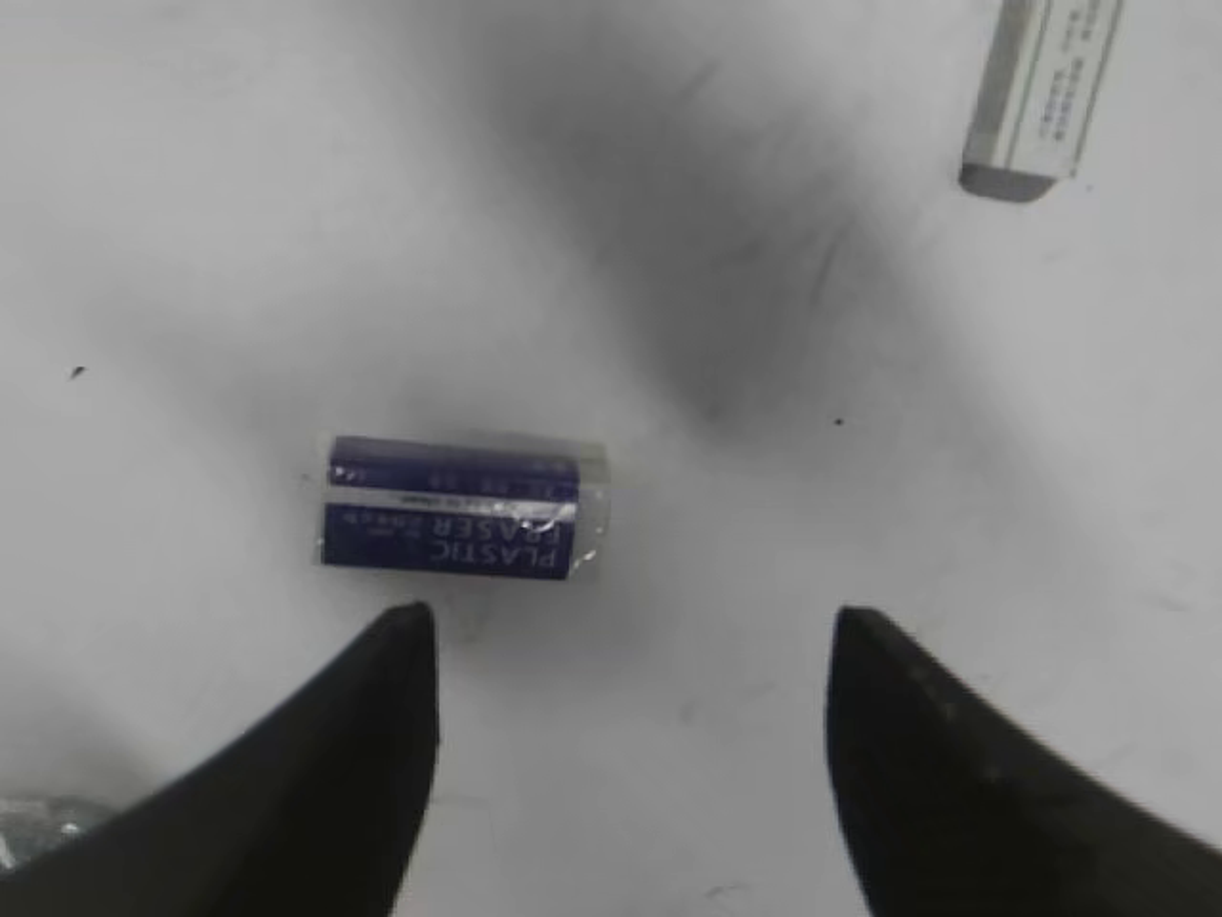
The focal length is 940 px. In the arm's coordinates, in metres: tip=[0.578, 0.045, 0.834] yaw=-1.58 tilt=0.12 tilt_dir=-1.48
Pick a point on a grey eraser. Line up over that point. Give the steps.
Grey eraser: pixel (1041, 96)
Spot straight below the gripper: (590, 493)
Error right in the picture ~ 0.074 m
Error up in the picture ~ 0.069 m
Picture right, in the arm's axes = (cos(yaw), sin(yaw)) = (cos(-1.58), sin(-1.58)) = (-0.009, -1.000)
Picture up, in the arm's axes = (-sin(yaw), cos(yaw)) = (1.000, -0.009)
Move = error right * picture right + error up * picture up = 0.074 * (-0.009, -1.000) + 0.069 * (1.000, -0.009) = (0.068, -0.075) m
Target = tip + move = (0.578, 0.045) + (0.068, -0.075) = (0.646, -0.030) m
Distance to move = sqrt(0.068**2 + (-0.075)**2) = 0.101 m
Lined up to begin with (within 0.02 m)? 0.101 >= 0.02, so no
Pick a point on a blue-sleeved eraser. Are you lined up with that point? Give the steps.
Blue-sleeved eraser: pixel (455, 509)
Spot straight below the gripper: (590, 493)
Error right in the picture ~ -0.024 m
Error up in the picture ~ 0.001 m
Picture right, in the arm's axes = (cos(yaw), sin(yaw)) = (cos(-1.58), sin(-1.58)) = (-0.009, -1.000)
Picture up, in the arm's axes = (-sin(yaw), cos(yaw)) = (1.000, -0.009)
Move = error right * picture right + error up * picture up = -0.024 * (-0.009, -1.000) + 0.001 * (1.000, -0.009) = (0.001, 0.024) m
Target = tip + move = (0.578, 0.045) + (0.001, 0.024) = (0.579, 0.069) m
Distance to move = sqrt(0.001**2 + 0.024**2) = 0.024 m
Lined up (within 0.02 m)? 0.024 >= 0.02, so no
